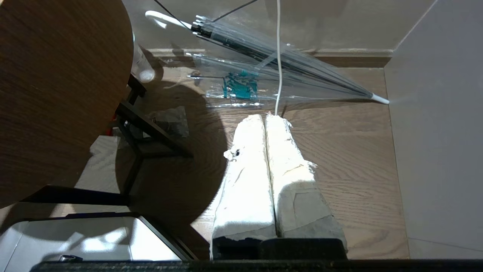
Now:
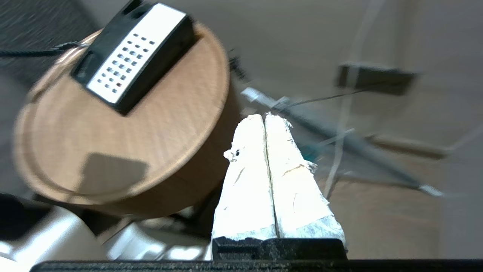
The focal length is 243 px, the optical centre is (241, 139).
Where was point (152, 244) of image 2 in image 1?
[50, 242]
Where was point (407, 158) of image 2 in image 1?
[353, 71]
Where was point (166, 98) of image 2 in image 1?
out of view
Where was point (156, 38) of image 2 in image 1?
out of view
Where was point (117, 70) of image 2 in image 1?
out of view
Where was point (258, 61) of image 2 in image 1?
out of view
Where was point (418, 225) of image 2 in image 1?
[374, 138]
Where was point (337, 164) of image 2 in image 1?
[282, 90]
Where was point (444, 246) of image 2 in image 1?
[400, 152]
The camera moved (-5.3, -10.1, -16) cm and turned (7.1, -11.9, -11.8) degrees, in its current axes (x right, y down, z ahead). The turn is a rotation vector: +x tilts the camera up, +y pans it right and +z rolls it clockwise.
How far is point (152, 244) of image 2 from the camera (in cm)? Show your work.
In image 1: (50, 242)
Lens distortion: small
Corrected for the turn = (50, 242) rotated by (-7.1, 11.9, 11.8) degrees = (97, 229)
Disparity in x = 97 - 152 = -55 px
Pixels from centre = 97 - 241 = -144 px
Depth = (focal length * move right - pixels from centre * move ahead) / disparity = (243 * (-5.3) - (-144) * (-16)) / (-55) = (-1287.9 - 2304) / (-55) = -3591.9 / (-55) = 65.3 cm
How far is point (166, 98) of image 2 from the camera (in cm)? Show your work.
In image 1: out of view, so can't triangulate
Depth by eye: about 41.8 cm
